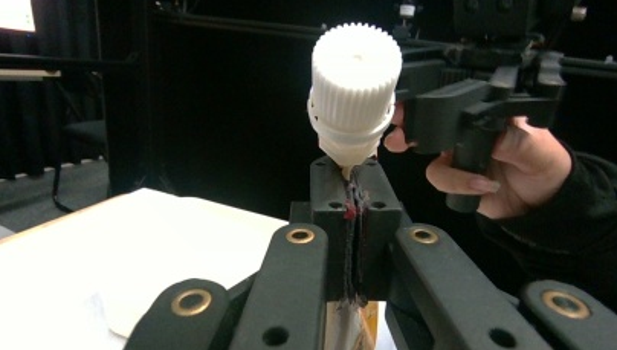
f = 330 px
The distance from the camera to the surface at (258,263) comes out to 0.36m.
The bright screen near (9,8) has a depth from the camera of 1.21m.
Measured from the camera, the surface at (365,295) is 0.09m away.
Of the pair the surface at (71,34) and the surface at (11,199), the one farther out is the surface at (71,34).
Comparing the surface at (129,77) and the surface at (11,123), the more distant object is the surface at (11,123).
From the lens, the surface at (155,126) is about 1.30m away.
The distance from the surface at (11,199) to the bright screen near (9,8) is 1.09m.
